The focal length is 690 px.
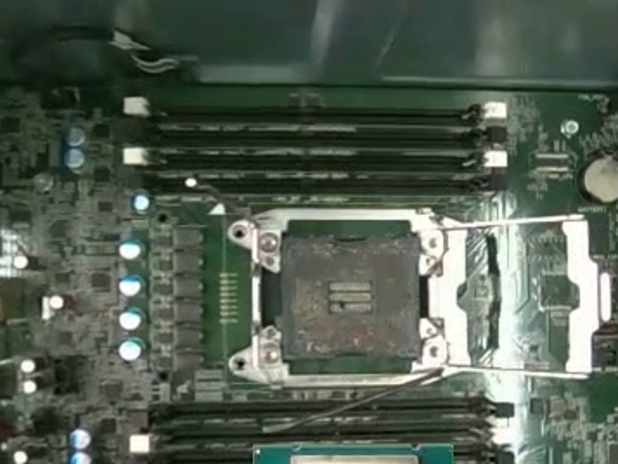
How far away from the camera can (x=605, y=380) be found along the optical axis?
0.30 metres

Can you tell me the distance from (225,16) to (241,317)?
123 mm

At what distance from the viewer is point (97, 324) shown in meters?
0.29

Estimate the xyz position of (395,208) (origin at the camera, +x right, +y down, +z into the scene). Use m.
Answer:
(0.037, -0.010, 0.298)

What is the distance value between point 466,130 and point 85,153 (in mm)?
162

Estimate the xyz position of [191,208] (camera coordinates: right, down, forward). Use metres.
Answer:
(-0.050, -0.010, 0.292)

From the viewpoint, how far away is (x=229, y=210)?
0.962ft

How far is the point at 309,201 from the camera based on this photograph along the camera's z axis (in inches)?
11.64

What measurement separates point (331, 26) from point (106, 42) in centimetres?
8.1

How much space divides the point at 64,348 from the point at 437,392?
0.16 meters

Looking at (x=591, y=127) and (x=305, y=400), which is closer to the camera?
(x=305, y=400)

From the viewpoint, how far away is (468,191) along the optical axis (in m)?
0.30

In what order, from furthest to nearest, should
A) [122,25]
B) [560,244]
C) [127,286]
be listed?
[560,244] → [127,286] → [122,25]

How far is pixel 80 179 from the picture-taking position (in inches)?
11.40

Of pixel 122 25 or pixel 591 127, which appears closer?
pixel 122 25

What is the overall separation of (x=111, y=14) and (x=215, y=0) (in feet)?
0.12

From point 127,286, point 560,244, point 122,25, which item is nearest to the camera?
point 122,25

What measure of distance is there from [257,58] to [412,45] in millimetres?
60

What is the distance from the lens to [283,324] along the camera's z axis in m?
0.29

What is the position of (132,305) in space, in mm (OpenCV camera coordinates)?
(-74, 31, 287)

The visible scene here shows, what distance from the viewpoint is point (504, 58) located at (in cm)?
27.1

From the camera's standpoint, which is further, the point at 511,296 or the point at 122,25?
the point at 511,296

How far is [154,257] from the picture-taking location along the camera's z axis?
290 mm
